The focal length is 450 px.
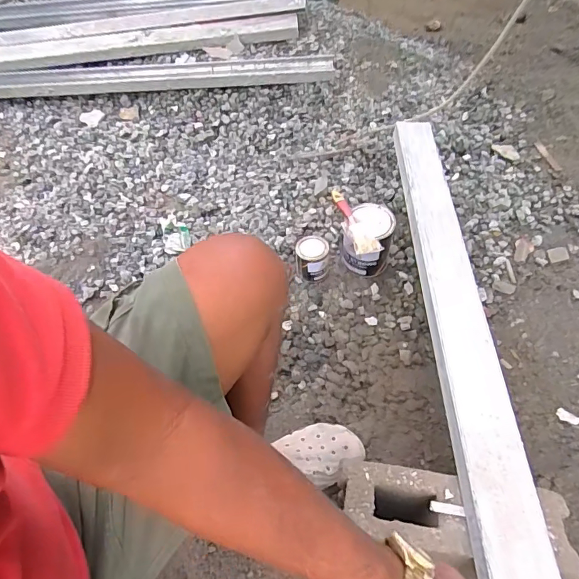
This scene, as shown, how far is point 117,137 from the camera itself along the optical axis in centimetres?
147.4

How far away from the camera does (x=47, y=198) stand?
1.27 meters

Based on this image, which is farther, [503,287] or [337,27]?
[337,27]

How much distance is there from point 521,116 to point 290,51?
30.97 inches

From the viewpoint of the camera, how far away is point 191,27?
1.62 m

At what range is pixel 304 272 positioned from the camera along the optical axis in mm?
1000

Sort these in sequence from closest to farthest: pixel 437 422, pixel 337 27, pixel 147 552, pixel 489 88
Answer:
pixel 147 552, pixel 437 422, pixel 489 88, pixel 337 27

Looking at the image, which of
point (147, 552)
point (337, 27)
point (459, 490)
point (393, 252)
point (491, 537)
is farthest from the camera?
point (337, 27)

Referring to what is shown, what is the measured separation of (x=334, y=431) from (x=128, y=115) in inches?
50.54

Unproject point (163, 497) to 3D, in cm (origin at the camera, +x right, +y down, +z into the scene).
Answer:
(-8.4, 13.8, 30.0)

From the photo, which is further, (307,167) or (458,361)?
(307,167)

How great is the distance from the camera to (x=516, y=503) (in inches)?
20.85

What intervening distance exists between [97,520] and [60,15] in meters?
1.92

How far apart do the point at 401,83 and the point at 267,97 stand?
16.97 inches

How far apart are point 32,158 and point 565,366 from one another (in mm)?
1554

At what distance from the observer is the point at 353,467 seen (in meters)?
0.60

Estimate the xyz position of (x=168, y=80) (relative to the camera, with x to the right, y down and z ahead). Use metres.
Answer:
(-0.416, -0.719, 1.559)

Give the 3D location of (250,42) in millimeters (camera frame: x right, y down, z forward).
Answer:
(-138, -867, 1588)

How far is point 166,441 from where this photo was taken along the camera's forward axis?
11.51 inches

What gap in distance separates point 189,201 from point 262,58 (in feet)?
2.08

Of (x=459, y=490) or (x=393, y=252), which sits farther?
(x=393, y=252)

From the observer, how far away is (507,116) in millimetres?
1410

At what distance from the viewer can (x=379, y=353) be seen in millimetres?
929
